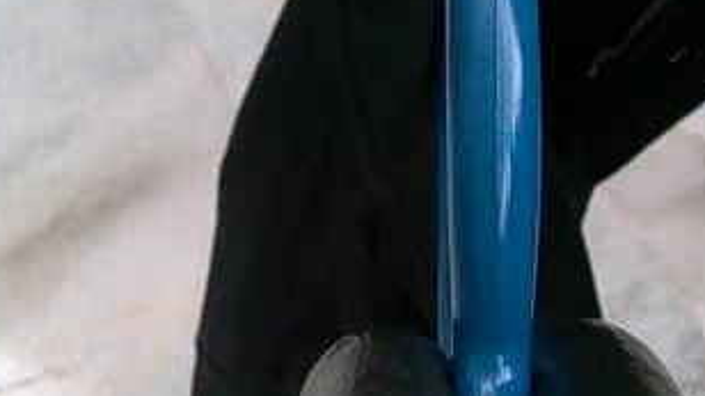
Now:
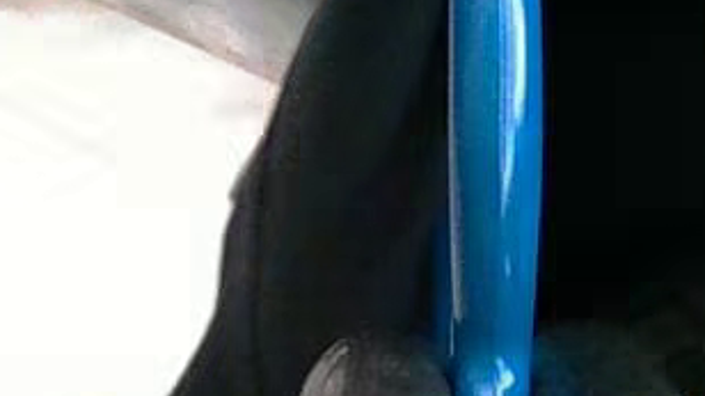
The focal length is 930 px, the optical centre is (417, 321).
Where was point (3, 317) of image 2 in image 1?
[48, 76]
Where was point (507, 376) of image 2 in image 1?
moved
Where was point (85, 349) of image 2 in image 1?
[136, 103]
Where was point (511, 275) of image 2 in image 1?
moved
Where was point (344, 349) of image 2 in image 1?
on the gripper
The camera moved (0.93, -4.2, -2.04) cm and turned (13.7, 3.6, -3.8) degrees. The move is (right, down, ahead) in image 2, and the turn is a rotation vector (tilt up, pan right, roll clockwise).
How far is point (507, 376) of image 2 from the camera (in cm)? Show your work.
Match in image 1: it moved, so can't triangulate
Depth ≈ 8.7 cm
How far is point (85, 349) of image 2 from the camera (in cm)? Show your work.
Match in image 1: (136, 103)
Lens distortion: small
With the camera's turn undone = (136, 103) rotated by (-13.7, -3.6, 3.8) degrees = (88, 307)
Parallax in y = 307 − 349 = -42 px
Pixels from centre = 307 − 321 = -14 px
Depth = (focal length × move down − pixels from centre × move ahead) / parallax = (930 × (-4.2) − (-14) × (-2.04)) / (-42) = (-3906 − 28.56) / (-42) = -3934.56 / (-42) = 93.7 cm
